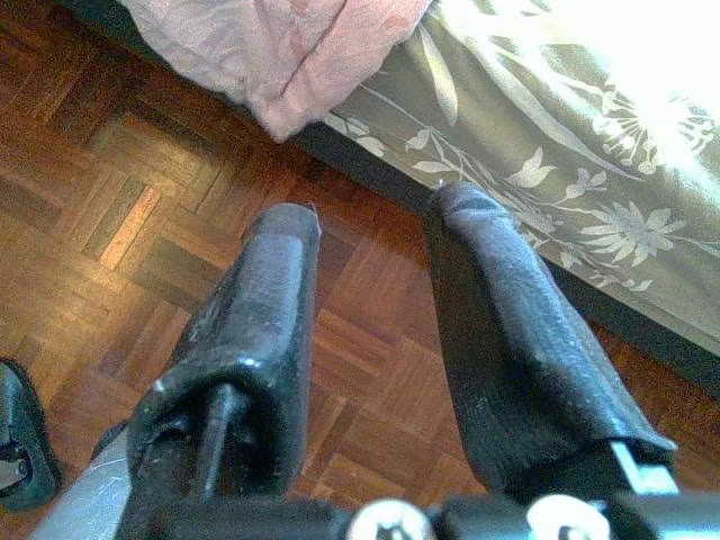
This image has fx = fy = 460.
14 cm — is the point at (536, 127) closer than that to the camera?
No
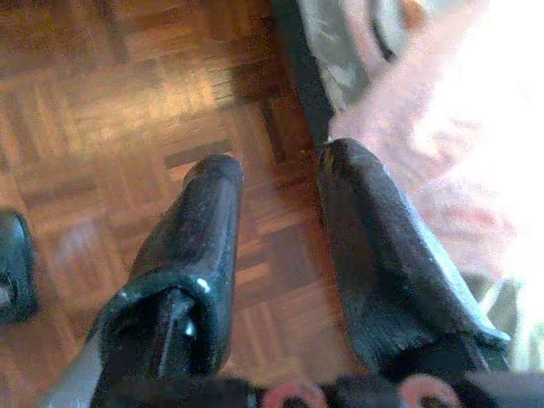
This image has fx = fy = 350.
40 cm — is the point at (11, 247) closer than that to the camera?
No
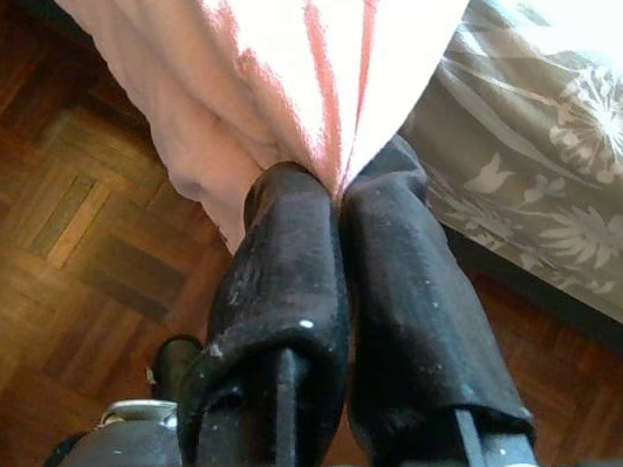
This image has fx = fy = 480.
20 cm — is the point at (279, 97) closer than that to the camera?
Yes
